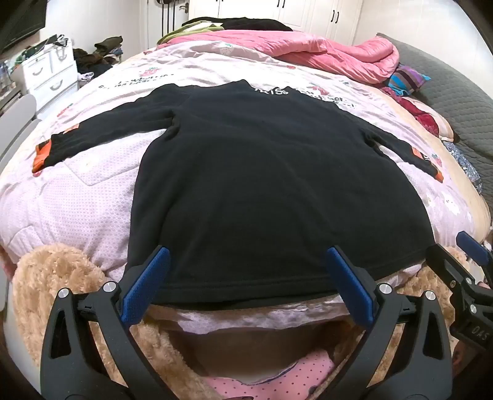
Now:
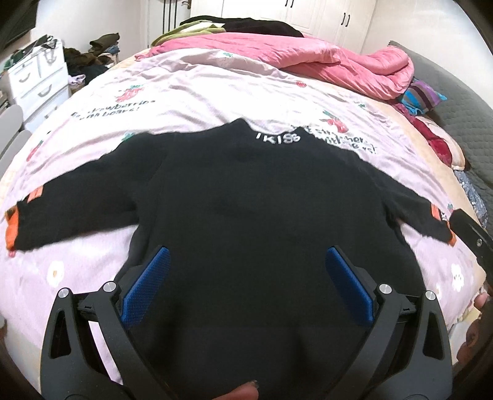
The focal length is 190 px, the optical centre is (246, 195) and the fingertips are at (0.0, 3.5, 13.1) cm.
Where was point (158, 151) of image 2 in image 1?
[183, 94]
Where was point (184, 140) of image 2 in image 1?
[202, 89]
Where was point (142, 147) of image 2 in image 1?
[171, 91]
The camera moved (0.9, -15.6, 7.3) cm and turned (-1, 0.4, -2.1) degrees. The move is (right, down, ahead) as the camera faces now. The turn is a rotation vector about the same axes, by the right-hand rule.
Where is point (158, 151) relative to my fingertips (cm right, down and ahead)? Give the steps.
In image 1: (183, 94)
Lens distortion: too large to triangulate
Depth by eye ≈ 25.7 cm
Right of the camera ≈ -13.1 cm
Down from the camera ≈ -6.7 cm
From the fingertips = (right, down, depth) - fingertips = (-13.1, -6.7, 25.7) - (0.0, 3.5, 13.1) = (-13.1, -10.2, 12.6) cm
Between the fingers? no
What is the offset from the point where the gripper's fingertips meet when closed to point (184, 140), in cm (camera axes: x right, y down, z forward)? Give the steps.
In image 1: (202, 89)
Lens distortion: too large to triangulate
Depth by eye ≈ 28.6 cm
Right of the camera ≈ -9.9 cm
Down from the camera ≈ -8.9 cm
From the fingertips = (right, down, depth) - fingertips = (-9.9, -8.9, 28.6) - (0.0, 3.5, 13.1) = (-9.9, -12.4, 15.5) cm
Between the fingers? no
